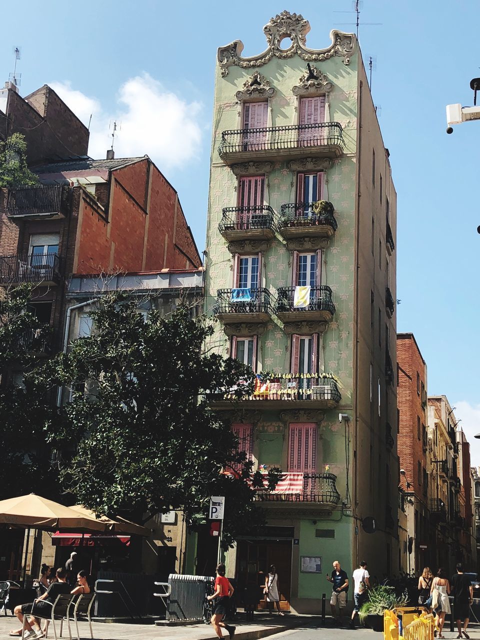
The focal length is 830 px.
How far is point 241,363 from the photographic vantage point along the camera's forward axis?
28.3m

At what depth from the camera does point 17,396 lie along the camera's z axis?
103 feet

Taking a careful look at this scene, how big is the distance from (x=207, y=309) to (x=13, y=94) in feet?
57.4

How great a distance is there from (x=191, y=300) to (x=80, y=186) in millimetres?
8047

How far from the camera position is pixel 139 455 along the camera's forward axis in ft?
84.3

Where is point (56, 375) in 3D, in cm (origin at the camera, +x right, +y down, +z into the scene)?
(-629, 191, 2838)

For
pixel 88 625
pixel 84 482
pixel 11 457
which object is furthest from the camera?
pixel 11 457

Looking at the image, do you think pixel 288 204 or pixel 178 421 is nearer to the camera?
pixel 178 421

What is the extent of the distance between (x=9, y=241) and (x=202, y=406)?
15.7 m

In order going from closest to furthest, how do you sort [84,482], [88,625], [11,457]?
[88,625], [84,482], [11,457]

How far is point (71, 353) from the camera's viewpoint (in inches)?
1126

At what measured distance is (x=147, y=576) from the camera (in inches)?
923

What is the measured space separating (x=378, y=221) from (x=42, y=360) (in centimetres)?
1778

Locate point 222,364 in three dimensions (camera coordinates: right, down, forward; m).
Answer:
(-0.65, 1.66, 31.19)

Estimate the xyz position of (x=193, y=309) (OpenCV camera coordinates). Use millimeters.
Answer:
(-1997, -459, 35406)

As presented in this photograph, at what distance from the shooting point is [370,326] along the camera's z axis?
37.5 metres

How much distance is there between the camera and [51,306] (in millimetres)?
37125

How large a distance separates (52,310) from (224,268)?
26.2 ft

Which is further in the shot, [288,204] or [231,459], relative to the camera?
[288,204]

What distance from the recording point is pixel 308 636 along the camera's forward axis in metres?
20.4

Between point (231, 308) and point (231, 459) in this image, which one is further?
point (231, 308)

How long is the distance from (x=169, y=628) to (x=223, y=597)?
2.16 meters

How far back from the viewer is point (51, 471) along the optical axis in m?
31.0
